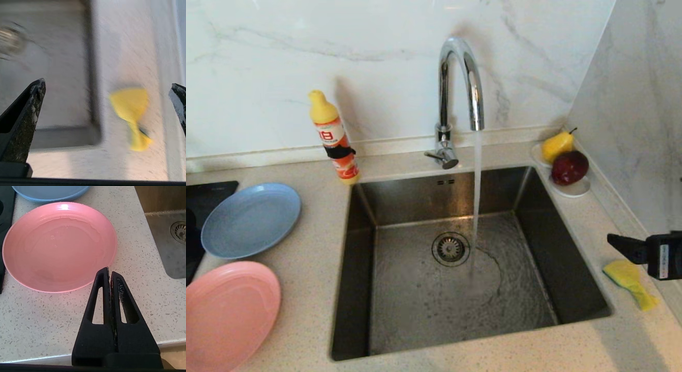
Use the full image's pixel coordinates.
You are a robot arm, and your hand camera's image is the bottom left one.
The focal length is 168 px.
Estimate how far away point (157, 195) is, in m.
0.613
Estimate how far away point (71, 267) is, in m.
0.307
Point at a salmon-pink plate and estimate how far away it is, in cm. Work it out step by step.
Location: (59, 253)
Edges: (2, 247), (117, 247)
Size in the image = 117 - 2 = 115 px
Actual size ~ 20.3 cm
Depth = focal length * actual size / size in the image = 168 * 20.3 / 115 = 29.7 cm
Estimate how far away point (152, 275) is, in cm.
29.9
